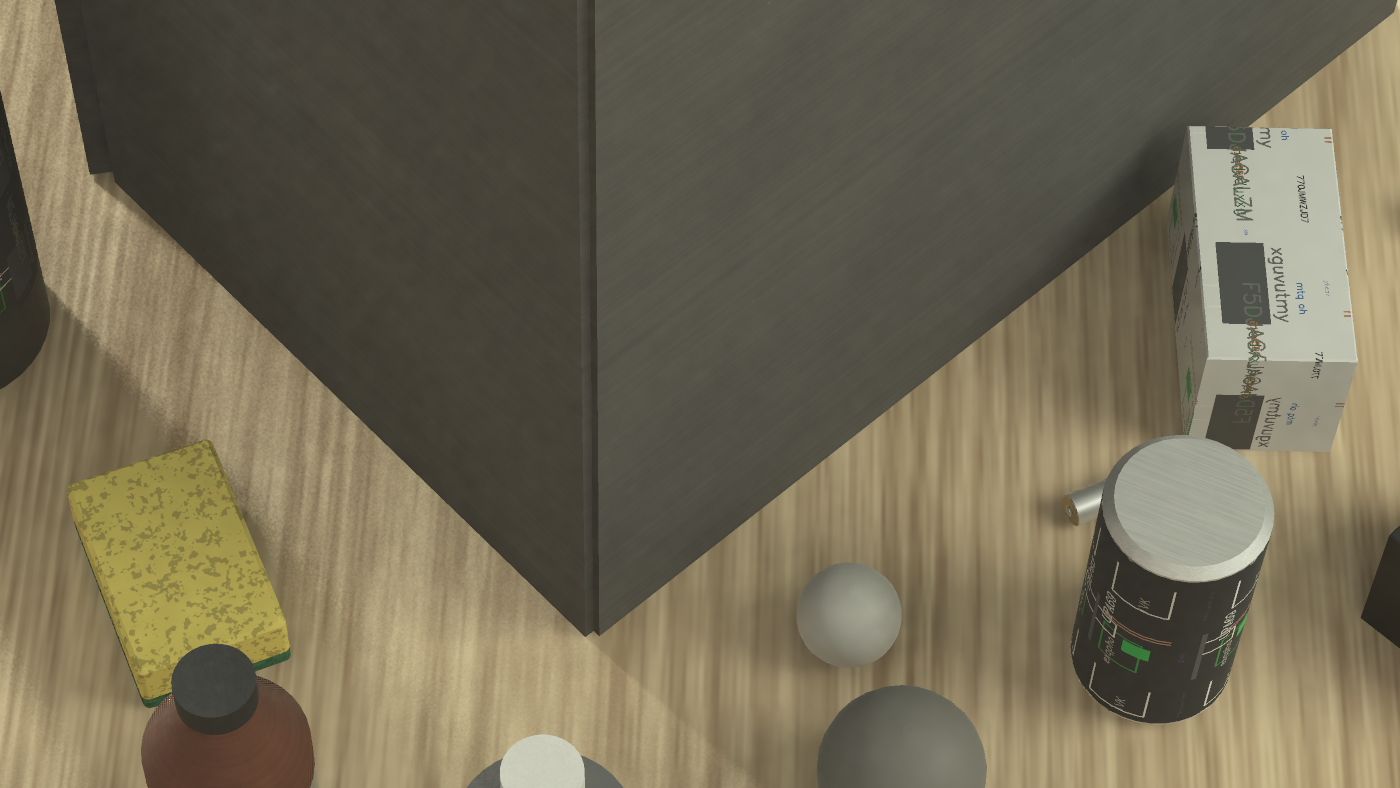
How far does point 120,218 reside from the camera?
157.7 cm

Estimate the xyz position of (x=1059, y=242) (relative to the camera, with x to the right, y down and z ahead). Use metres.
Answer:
(0.156, -0.066, 1.545)

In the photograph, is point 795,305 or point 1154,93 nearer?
point 795,305

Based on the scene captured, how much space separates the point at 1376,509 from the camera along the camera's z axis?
4.941 ft

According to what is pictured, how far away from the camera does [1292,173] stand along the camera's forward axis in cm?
151.6

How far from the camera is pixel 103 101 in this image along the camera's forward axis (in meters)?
1.535

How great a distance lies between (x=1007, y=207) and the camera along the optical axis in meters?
1.478

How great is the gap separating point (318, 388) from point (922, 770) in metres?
0.334

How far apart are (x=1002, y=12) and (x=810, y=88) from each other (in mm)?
111

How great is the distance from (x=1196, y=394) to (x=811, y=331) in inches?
7.10

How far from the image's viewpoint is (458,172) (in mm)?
1281

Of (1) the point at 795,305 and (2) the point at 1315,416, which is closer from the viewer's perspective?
(1) the point at 795,305

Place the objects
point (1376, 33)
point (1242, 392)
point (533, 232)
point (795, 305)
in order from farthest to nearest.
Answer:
point (1376, 33) > point (1242, 392) > point (795, 305) > point (533, 232)

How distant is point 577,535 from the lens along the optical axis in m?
1.402

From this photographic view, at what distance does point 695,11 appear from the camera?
46.40 inches

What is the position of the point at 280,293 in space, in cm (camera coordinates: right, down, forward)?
(-17.7, -4.3, 150.5)

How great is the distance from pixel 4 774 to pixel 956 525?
1.329 feet
